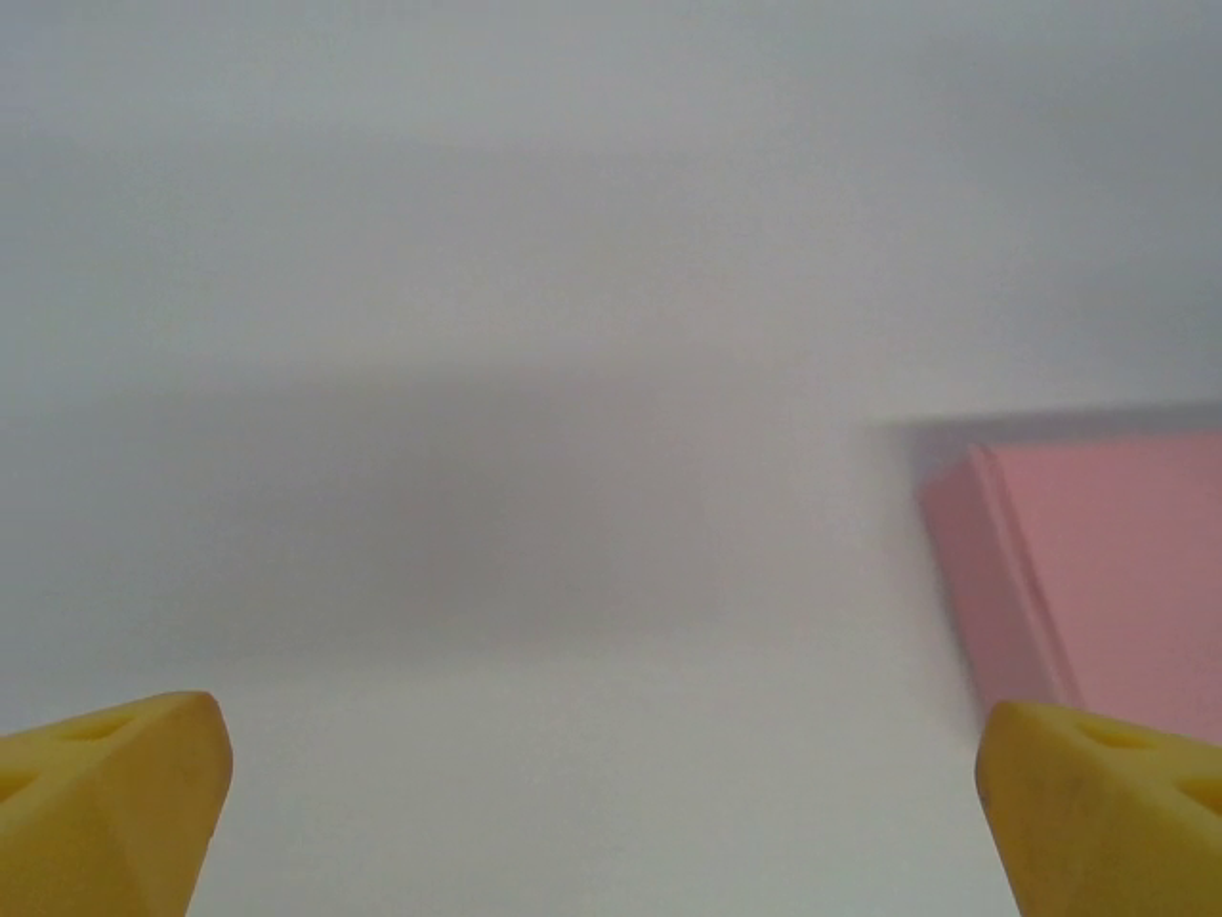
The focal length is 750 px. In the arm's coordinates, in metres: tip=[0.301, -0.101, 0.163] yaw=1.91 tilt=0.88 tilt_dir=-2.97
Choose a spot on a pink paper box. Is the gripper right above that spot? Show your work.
Pink paper box: at (1079, 553)
Going straight down, the gripper lands at: (520, 760)
Error right in the picture ≈ 0.174 m
Error up in the picture ≈ 0.064 m
Picture right, in the arm's axes = (cos(yaw), sin(yaw)) = (cos(1.91), sin(1.91)) = (-0.333, 0.943)
Picture up, in the arm's axes = (-sin(yaw), cos(yaw)) = (-0.943, -0.333)
Move = error right · picture right + error up · picture up = 0.174 · (-0.333, 0.943) + 0.064 · (-0.943, -0.333) = (-0.118, 0.143) m
Target = tip + move = (0.301, -0.101) + (-0.118, 0.143) = (0.183, 0.042) m
Length of the move = √((-0.118)² + 0.143²) = 0.185 m
Lined up (within 0.02 m)? 0.185 ≥ 0.02, so no
